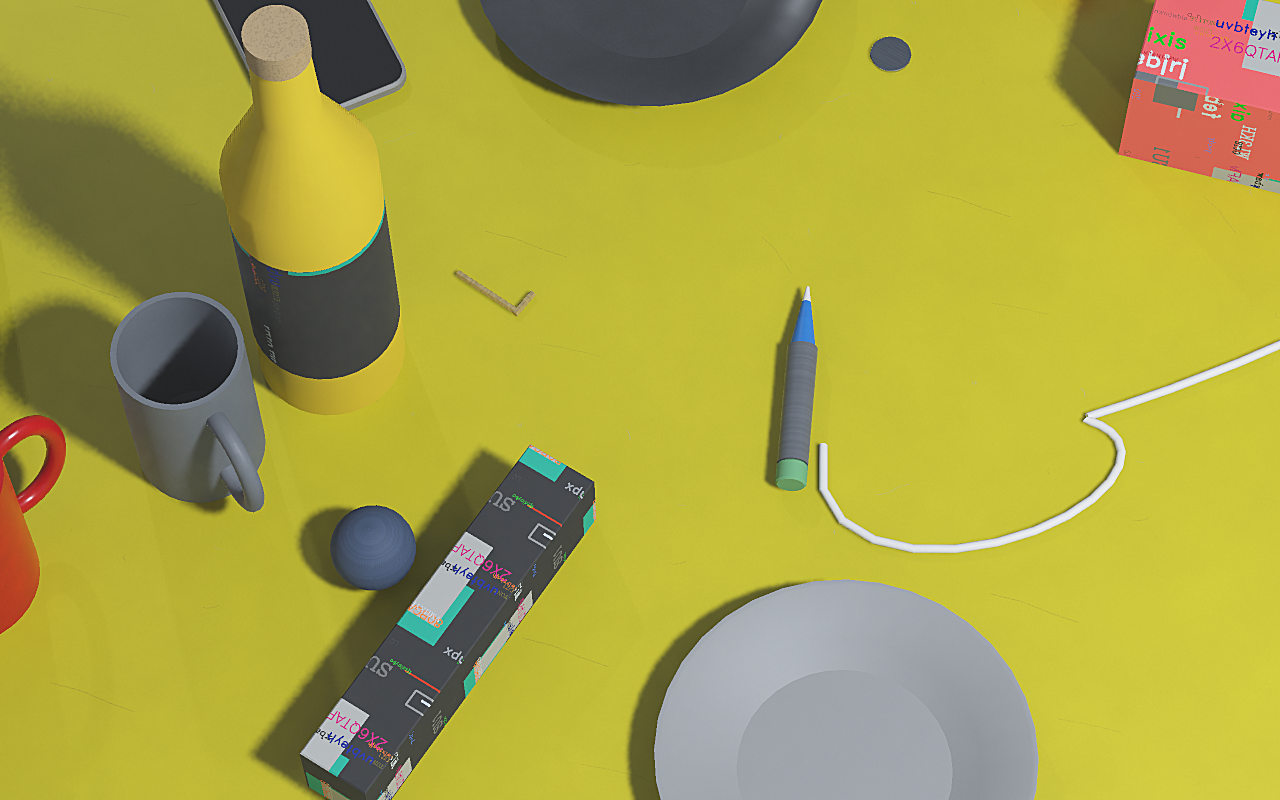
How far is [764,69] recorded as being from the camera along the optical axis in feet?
6.436

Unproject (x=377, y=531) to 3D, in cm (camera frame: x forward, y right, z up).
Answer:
(181.6, -13.0, -6.5)

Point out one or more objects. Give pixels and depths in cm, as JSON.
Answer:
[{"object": "box", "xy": [451, 631], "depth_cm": 178.9}]

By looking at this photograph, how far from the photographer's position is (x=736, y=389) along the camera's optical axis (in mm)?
1898

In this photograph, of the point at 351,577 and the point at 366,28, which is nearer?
the point at 351,577

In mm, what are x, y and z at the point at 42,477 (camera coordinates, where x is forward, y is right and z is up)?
(1839, -299, -39)

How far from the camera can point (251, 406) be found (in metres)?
1.832

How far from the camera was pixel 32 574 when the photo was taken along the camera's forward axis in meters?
1.836

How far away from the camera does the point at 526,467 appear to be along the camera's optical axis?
182.9 centimetres

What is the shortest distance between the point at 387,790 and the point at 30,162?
42.0 cm

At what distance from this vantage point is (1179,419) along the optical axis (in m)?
1.887

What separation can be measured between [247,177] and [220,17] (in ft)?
1.010

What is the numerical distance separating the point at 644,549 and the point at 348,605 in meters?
0.152

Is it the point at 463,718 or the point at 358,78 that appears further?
the point at 358,78

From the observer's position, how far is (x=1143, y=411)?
1.890 meters

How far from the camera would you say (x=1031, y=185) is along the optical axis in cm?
195.3

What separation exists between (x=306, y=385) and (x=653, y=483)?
0.602ft
